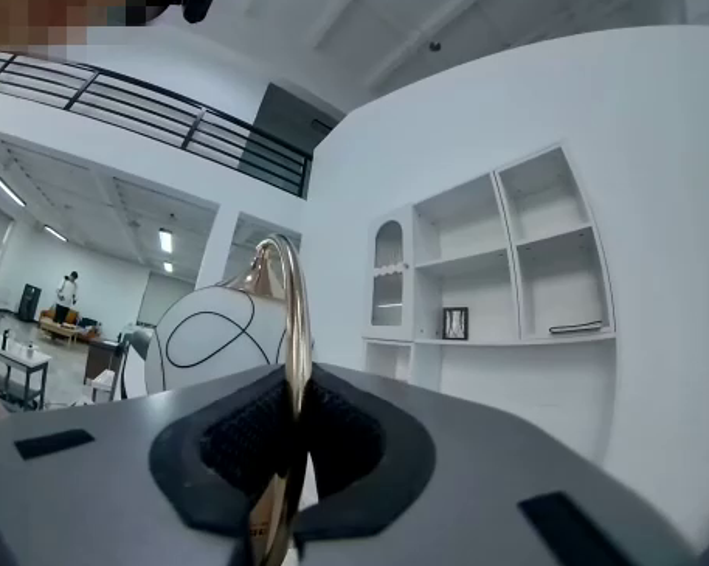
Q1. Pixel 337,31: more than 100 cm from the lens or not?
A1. Yes.

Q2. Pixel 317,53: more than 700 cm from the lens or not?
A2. No.

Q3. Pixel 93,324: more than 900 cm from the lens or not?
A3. No.

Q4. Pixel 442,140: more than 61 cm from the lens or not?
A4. Yes.

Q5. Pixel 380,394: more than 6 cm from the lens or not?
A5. Yes.

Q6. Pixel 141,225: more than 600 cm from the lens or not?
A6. No.

